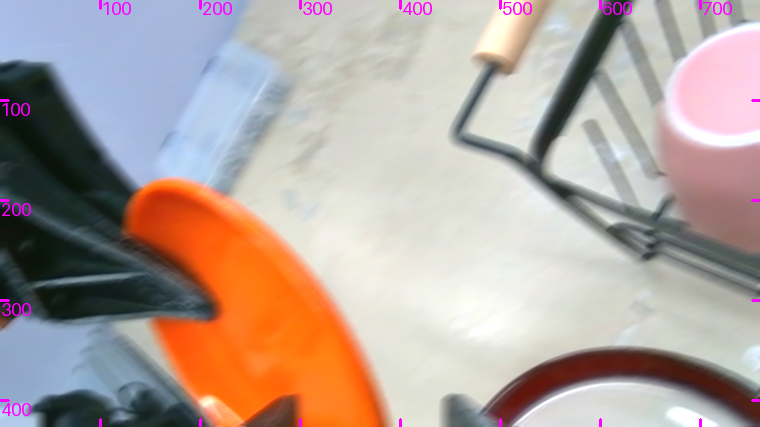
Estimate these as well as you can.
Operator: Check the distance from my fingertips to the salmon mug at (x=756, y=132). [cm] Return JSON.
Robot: {"answer_cm": 18.5}
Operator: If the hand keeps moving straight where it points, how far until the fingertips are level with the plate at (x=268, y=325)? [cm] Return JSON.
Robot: {"answer_cm": 5.8}
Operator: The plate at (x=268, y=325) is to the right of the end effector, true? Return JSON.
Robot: {"answer": false}
